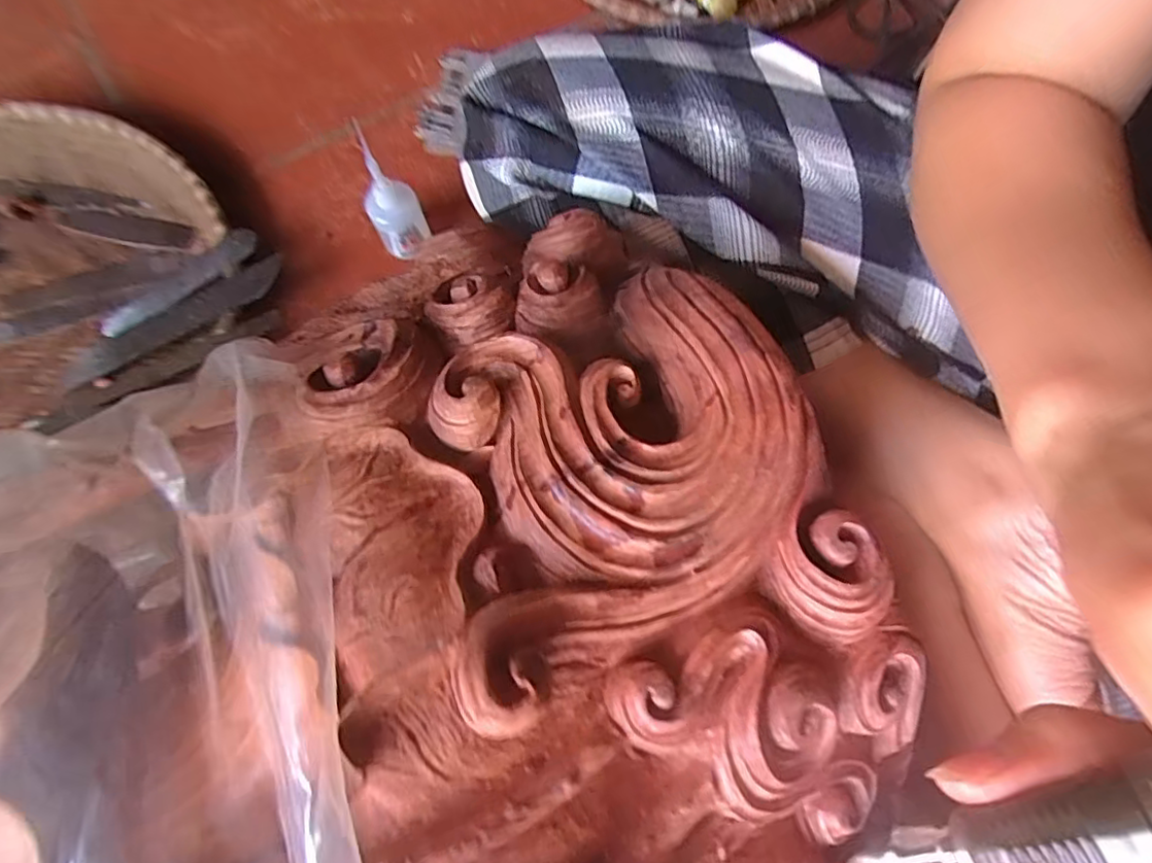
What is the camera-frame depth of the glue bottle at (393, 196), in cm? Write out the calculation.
Edges: (352, 123), (422, 246)
Actual span across the view ≈ 9.8 cm
Span in pixels = sqrt((422 - 352)^2 + (246 - 123)^2) = 142 px
Focal length ≈ 630 px
Depth = focal length * actual span / span in pixels = 630 * 9.8 / 142 = 43.5 cm
